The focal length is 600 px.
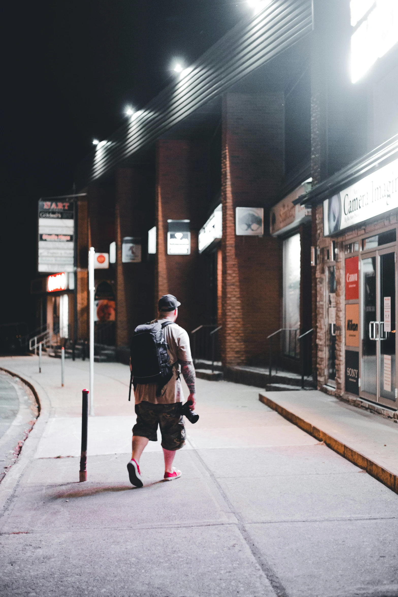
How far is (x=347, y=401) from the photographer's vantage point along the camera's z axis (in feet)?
33.7

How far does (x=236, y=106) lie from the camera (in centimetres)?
1669

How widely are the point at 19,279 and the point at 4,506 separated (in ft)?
170

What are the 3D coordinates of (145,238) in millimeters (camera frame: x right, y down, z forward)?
(-2360, -2656, 26547)

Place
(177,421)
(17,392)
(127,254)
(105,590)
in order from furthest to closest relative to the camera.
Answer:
1. (127,254)
2. (17,392)
3. (177,421)
4. (105,590)

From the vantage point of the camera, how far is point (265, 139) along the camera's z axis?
54.6 ft

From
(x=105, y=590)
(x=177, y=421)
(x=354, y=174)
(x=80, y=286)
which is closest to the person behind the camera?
(x=105, y=590)

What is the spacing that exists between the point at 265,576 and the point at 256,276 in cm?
1327

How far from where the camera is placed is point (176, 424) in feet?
19.2

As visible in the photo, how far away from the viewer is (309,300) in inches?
555

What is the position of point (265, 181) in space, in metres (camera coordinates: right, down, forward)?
(1.84, -3.25, 16.69)

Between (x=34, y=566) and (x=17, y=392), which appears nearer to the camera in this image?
(x=34, y=566)

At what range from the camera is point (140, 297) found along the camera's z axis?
88.9ft

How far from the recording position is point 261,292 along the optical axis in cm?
1680

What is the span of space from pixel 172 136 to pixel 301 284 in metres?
9.29

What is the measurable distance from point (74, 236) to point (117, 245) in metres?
3.01

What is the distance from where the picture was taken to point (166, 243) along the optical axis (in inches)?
862

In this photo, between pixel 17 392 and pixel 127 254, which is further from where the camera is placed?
pixel 127 254

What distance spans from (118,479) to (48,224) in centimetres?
2344

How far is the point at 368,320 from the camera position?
31.7ft

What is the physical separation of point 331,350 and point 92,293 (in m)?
4.68

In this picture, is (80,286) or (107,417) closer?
(107,417)

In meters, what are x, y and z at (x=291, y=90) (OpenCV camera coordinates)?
(2.44, -5.46, 15.86)
